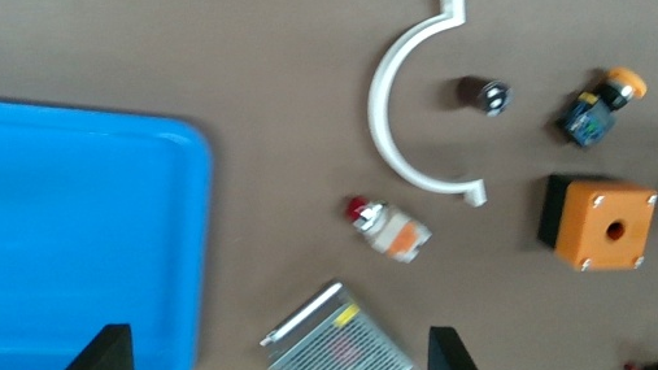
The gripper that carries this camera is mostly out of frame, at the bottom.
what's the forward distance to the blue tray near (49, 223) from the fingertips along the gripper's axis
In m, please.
0.276 metres

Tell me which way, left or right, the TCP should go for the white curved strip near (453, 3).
right

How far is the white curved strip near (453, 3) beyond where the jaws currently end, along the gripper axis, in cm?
28.0 centimetres

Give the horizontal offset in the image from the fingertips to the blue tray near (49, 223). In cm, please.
left by 22.1 centimetres

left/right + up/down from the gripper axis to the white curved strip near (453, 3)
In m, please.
right by 0.131 metres; up by 0.175 metres

